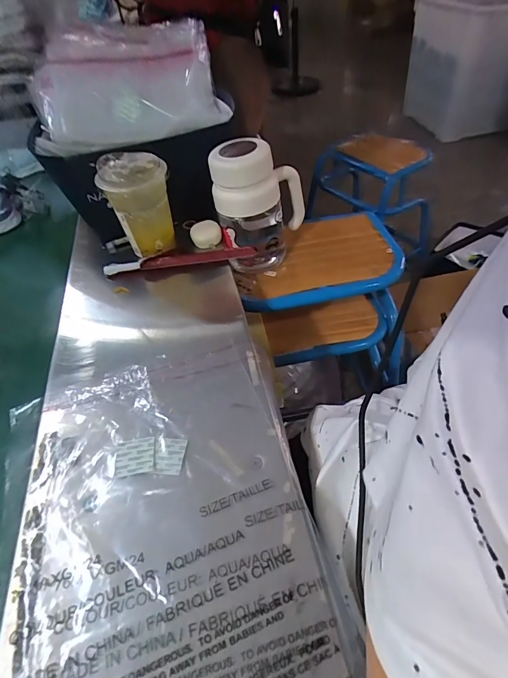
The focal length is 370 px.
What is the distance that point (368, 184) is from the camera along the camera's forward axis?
1292 millimetres

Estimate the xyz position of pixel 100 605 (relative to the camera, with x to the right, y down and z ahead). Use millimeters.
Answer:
(-116, 200, 278)

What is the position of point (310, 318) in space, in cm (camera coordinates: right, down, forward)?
(11.3, -4.1, 73.4)

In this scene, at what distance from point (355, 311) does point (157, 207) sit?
427 millimetres

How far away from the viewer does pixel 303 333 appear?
2.329 feet

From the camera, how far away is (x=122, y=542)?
307 mm

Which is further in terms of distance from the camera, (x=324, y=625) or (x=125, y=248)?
(x=125, y=248)

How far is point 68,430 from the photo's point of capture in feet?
1.237

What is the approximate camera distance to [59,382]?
0.418 metres

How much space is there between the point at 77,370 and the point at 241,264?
308mm

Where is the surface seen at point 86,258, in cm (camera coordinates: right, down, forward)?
(-26.6, -12.8, 58.8)

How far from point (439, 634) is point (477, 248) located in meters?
1.566

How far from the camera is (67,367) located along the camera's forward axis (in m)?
0.431

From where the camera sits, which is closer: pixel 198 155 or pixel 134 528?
pixel 134 528

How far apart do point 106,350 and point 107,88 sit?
484 mm

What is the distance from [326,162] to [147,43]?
0.667m

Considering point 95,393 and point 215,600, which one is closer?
point 215,600

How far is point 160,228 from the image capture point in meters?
0.515

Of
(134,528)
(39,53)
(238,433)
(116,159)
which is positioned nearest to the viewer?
(134,528)

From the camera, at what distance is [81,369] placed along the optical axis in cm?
43.0

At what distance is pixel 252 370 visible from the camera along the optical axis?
1.357 ft

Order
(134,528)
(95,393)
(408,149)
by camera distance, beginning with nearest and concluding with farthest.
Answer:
1. (134,528)
2. (95,393)
3. (408,149)

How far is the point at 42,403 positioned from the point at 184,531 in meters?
0.218
